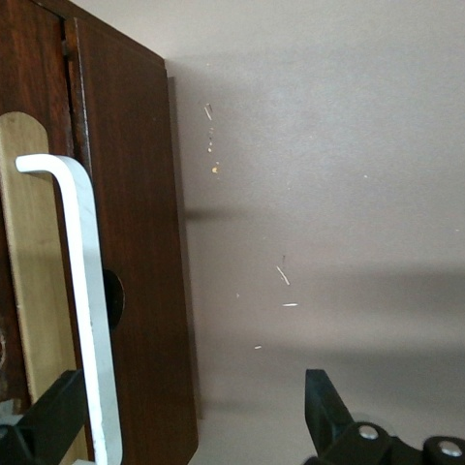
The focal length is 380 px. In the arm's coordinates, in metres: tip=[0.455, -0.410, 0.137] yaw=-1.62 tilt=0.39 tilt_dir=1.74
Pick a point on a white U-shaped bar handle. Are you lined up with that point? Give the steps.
White U-shaped bar handle: pixel (91, 309)
Spot straight below the gripper: (274, 285)
Gap right in the image ≈ -0.044 m
Gap up in the image ≈ 0.031 m (as if seen from straight overhead; perspective puts the point's pixel below the landing spot)
Image right, in the arm's axes = (cos(yaw), sin(yaw)) = (cos(-1.62), sin(-1.62)) = (-0.049, -0.999)
Image up, in the arm's axes = (-sin(yaw), cos(yaw)) = (0.999, -0.049)
Move = gap right * image right + gap up * image up = -0.044 * (-0.049, -0.999) + 0.031 * (0.999, -0.049) = (0.033, 0.042) m
Target = tip + move = (0.455, -0.410) + (0.033, 0.042) = (0.488, -0.368) m
Length of the move = sqrt(0.033^2 + 0.042^2) = 0.053 m
Lined up (within 0.02 m)? 0.053 >= 0.02, so no
